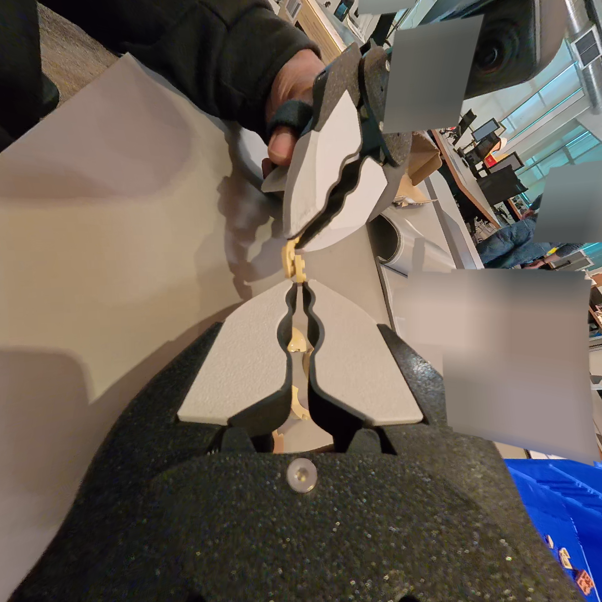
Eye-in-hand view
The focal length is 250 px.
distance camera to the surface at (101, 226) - 5.6 inches.
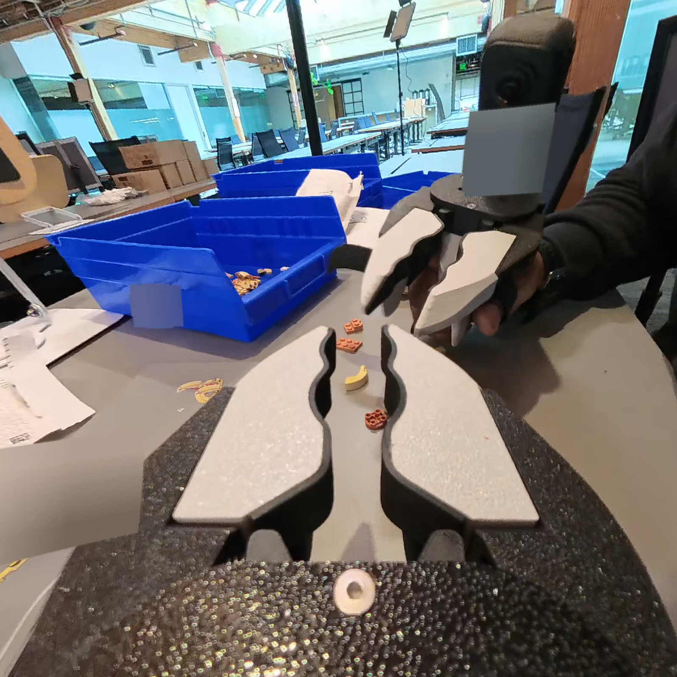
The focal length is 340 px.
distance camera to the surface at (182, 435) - 3.2 inches.
